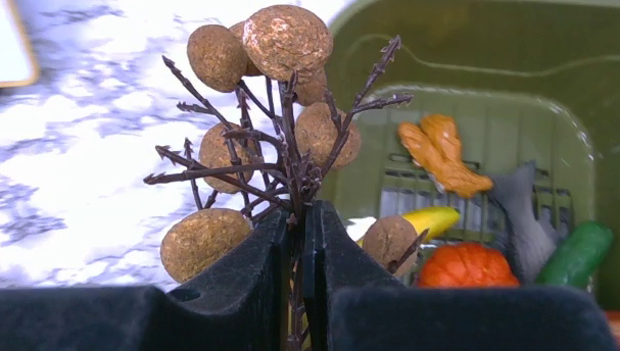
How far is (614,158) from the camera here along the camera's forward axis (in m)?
0.380

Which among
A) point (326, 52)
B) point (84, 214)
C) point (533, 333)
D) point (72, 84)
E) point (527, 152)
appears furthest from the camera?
point (72, 84)

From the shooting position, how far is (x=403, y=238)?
14.8 cm

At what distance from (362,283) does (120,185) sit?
445mm

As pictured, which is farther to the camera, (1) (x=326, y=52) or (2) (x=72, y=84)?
(2) (x=72, y=84)

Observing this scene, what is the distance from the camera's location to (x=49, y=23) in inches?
20.53

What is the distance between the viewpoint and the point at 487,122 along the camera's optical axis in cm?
42.6

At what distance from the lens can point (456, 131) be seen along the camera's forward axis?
1.332ft

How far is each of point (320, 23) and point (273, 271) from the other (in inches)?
2.71

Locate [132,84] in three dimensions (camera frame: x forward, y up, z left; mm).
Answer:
(495, 103, 198)

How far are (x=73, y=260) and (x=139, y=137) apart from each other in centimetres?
14.2

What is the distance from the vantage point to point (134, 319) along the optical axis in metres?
0.033

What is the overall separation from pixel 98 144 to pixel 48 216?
9.0cm

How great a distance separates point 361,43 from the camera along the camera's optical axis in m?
0.344

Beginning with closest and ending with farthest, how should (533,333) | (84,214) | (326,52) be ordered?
1. (533,333)
2. (326,52)
3. (84,214)

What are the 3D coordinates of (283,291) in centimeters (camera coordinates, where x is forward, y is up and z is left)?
(10.3, -2.6, 0.6)

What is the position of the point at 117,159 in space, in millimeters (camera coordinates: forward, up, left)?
(478, 17, 205)

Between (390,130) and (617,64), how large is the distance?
195mm

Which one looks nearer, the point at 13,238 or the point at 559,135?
the point at 559,135

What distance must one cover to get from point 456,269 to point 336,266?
0.292 meters

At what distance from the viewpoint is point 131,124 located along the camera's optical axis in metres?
0.485

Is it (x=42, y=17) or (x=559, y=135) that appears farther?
(x=42, y=17)

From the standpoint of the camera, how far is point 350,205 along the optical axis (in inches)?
16.61
